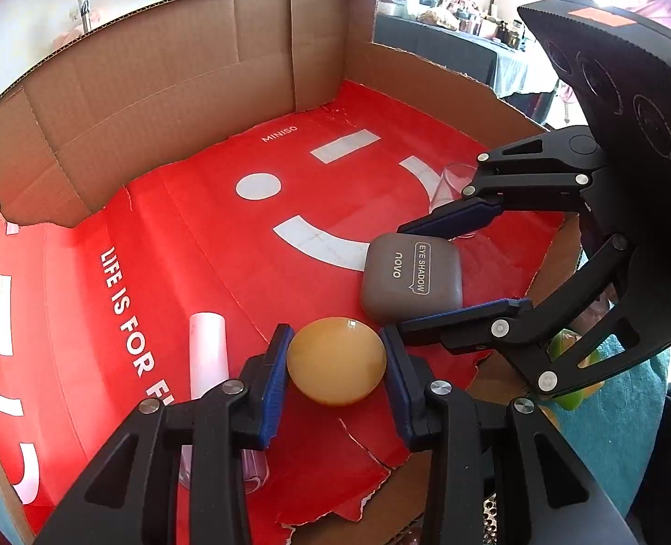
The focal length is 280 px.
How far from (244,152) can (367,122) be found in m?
0.12

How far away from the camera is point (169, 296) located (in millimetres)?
135

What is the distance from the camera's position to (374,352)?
0.350ft

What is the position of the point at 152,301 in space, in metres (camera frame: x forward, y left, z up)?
(0.132, 0.100, -0.017)

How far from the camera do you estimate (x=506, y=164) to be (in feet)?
0.42

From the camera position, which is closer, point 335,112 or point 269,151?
point 269,151

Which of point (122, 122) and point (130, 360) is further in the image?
point (122, 122)

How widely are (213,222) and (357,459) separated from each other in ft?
0.50

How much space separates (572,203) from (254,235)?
17.2 cm

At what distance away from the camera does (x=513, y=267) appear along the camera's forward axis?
158mm

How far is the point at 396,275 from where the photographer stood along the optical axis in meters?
0.13

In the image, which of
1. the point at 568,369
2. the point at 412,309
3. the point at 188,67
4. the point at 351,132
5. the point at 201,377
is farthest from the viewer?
the point at 351,132

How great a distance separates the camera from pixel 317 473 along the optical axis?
0.09m

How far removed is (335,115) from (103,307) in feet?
0.83

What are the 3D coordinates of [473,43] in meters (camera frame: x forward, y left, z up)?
(0.658, -0.485, 0.788)

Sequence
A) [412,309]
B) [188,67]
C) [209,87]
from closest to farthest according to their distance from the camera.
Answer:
[412,309] → [188,67] → [209,87]

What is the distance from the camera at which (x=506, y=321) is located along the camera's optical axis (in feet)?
0.29

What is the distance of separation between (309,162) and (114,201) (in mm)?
162

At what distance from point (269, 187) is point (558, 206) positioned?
0.579ft

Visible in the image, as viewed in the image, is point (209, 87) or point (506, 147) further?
point (209, 87)

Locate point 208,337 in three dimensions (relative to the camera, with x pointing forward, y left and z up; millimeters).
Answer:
(108, 52, -27)

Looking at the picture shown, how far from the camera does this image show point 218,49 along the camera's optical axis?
151 millimetres

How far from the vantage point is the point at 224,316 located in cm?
13.0
